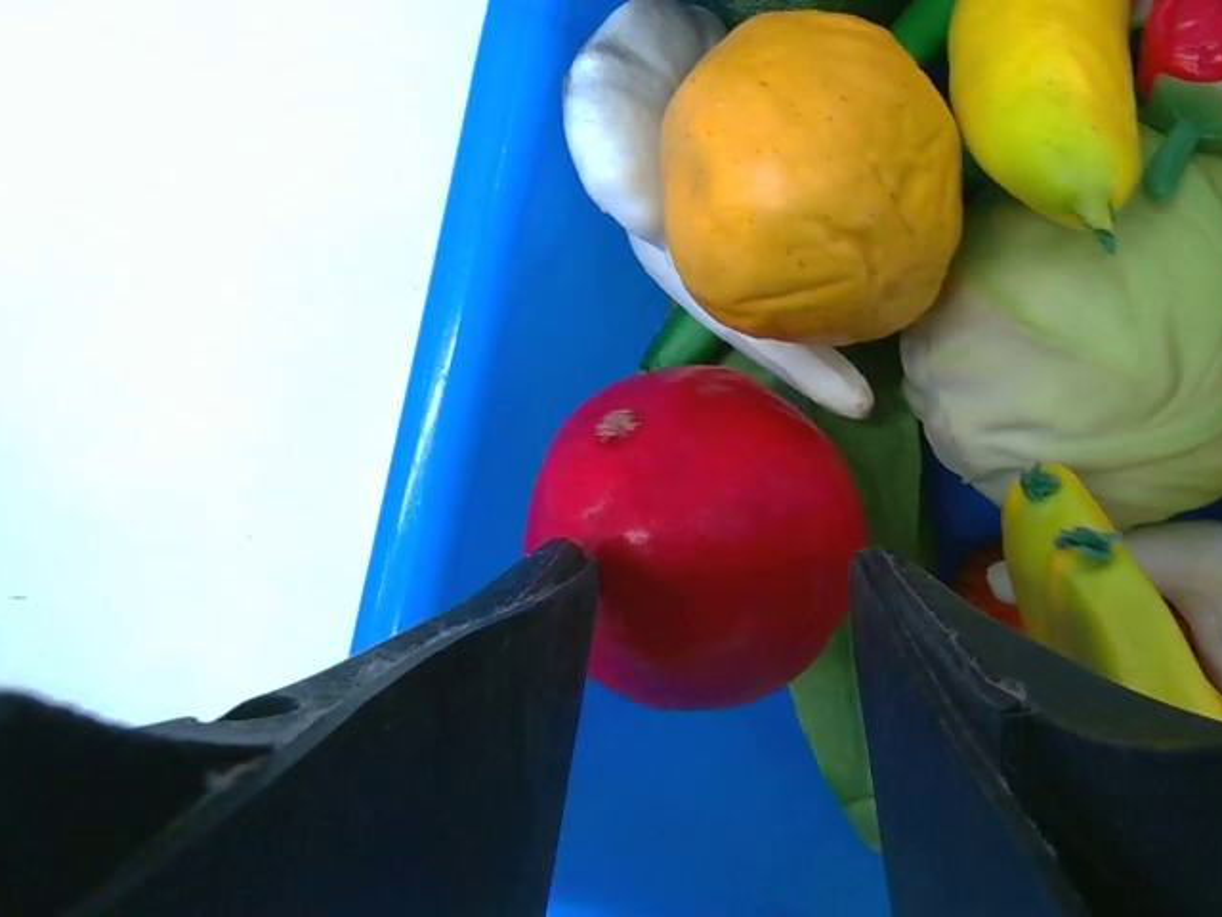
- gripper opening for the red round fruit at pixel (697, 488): 0.053 m
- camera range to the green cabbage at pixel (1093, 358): 0.161 m
